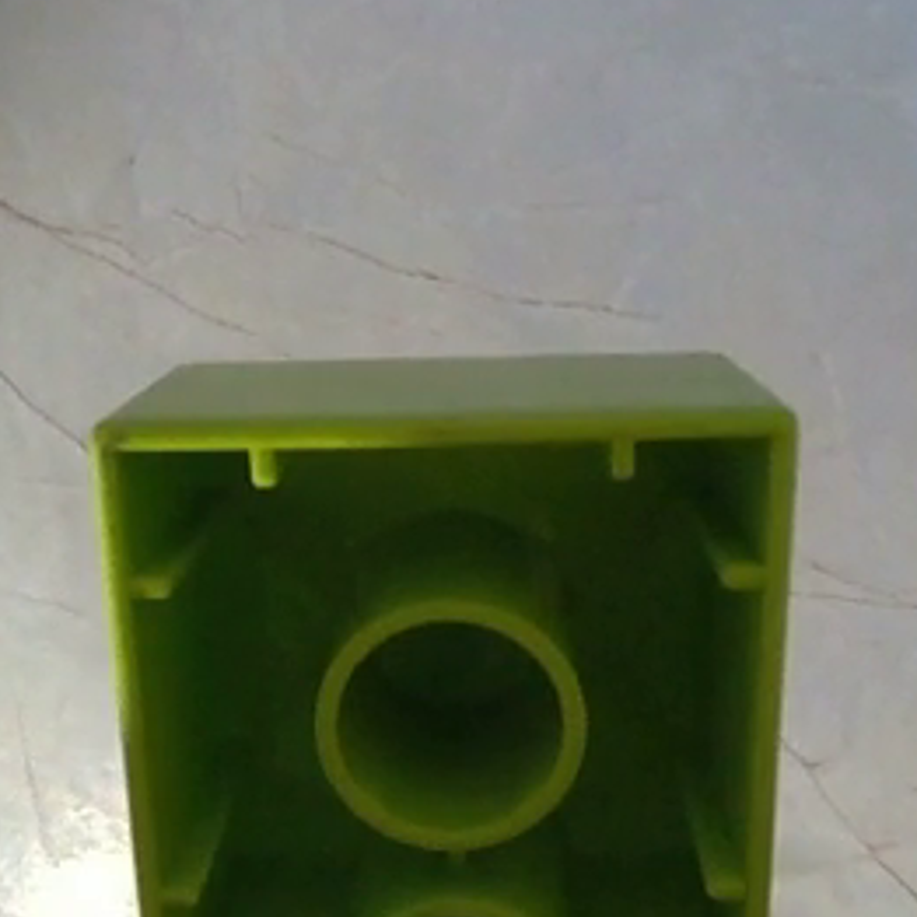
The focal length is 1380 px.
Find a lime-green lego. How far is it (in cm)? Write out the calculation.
Position in the image: (453, 610)
Endpoints: (141, 878), (768, 878)
Size in the image = 768 − 141 = 627 px
True size ≈ 3.2 cm
Depth = focal length × true size ÷ size in the image = 1380 × 3.2 ÷ 627 = 7.0 cm
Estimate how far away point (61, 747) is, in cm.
19.0
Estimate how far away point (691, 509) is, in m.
0.08
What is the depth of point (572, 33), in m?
0.17
